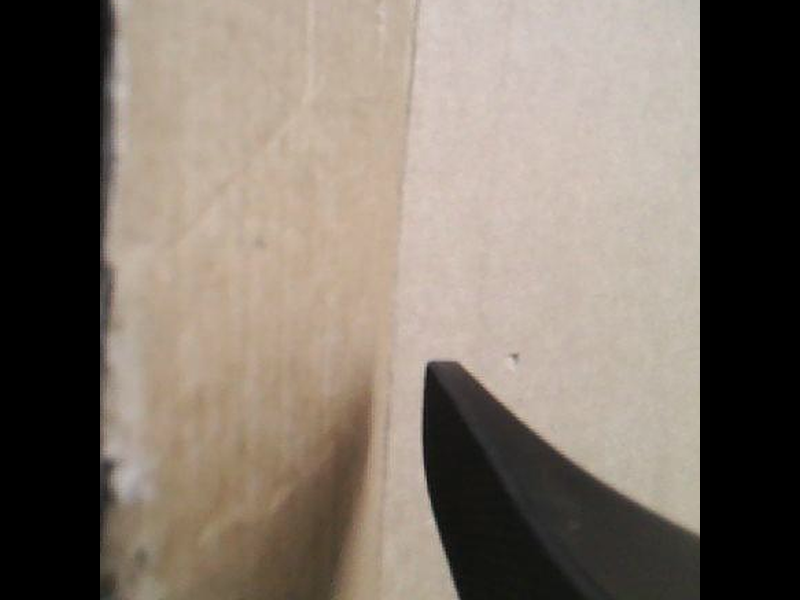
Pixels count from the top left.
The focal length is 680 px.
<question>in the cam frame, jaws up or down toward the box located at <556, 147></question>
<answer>up</answer>
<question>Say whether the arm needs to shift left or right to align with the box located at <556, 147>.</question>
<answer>right</answer>
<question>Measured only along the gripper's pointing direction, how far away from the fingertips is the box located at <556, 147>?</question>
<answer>about 7.6 centimetres</answer>
